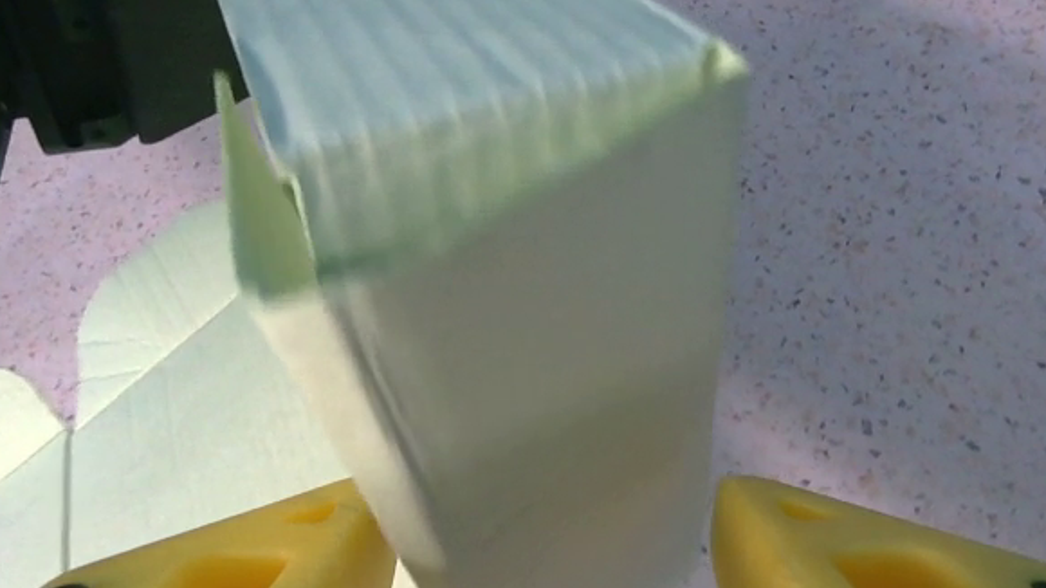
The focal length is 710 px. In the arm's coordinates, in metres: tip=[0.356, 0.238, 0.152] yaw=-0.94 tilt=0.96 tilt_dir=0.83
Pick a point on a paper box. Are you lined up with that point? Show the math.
Paper box: pixel (486, 206)
Where the gripper would land if lowered straight down: (677, 567)
Gap right in the image ≈ 0.007 m (measured parallel to the ground, though from here the point appears left of the landing spot)
Gap up in the image ≈ 0.018 m
Image right, in the arm's axes = (cos(yaw), sin(yaw)) = (cos(-0.94), sin(-0.94)) = (0.590, -0.808)
Image up, in the arm's axes = (-sin(yaw), cos(yaw)) = (0.808, 0.590)
Move = gap right · image right + gap up · image up = 0.007 · (0.590, -0.808) + 0.018 · (0.808, 0.590) = (0.019, 0.005) m
Goal = tip + move = (0.356, 0.238) + (0.019, 0.005) = (0.375, 0.243) m
Length of the move = √(0.019² + 0.005²) = 0.01965 m
Lined up (within 0.02 m)? 0.01965 < 0.02, so yes
